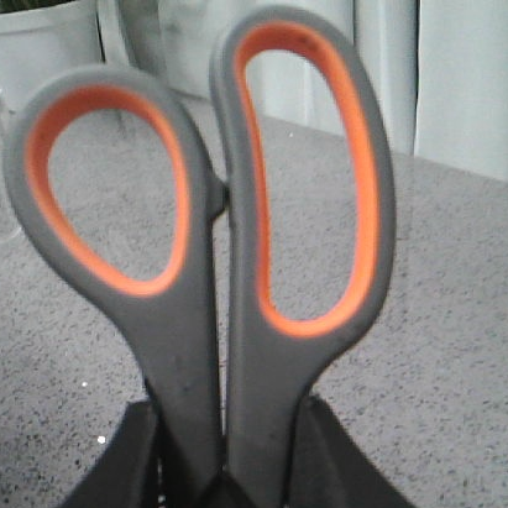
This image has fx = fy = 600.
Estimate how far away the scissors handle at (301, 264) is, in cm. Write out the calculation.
Physical span ≈ 3.5 cm
Edge pixels: (232, 268), (391, 261)
Span in the image = √((391 - 232)² + (268 - 261)²) = 159 px
Depth = focal length · physical span / span in the image = 600 · 3.5 / 159 = 13.2 cm
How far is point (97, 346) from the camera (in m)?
0.362
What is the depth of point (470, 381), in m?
0.305
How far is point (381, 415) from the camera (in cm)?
29.1
